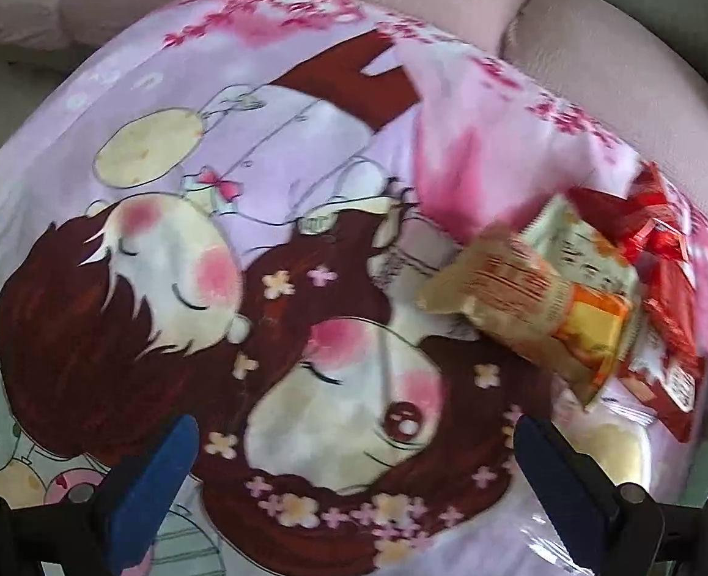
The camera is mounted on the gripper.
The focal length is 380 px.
**Question:** Estimate the distance from the camera to the spot at pixel [270, 445]. Give it in cm.
**Answer:** The spot at pixel [270, 445] is at a depth of 14.8 cm.

**Question:** Estimate the distance from the camera to the spot at pixel [279, 68]. Give it in cm.
**Answer:** The spot at pixel [279, 68] is at a depth of 21.4 cm.

**Question:** Estimate the distance from the camera to the spot at pixel [459, 446]. Give it in cm.
**Answer:** The spot at pixel [459, 446] is at a depth of 15.6 cm.

**Question:** Estimate the distance from the camera to the spot at pixel [441, 534]. Give it in cm.
**Answer:** The spot at pixel [441, 534] is at a depth of 14.1 cm.

**Question:** Estimate the distance from the camera to the spot at pixel [534, 226]. Give it in cm.
**Answer:** The spot at pixel [534, 226] is at a depth of 19.4 cm.

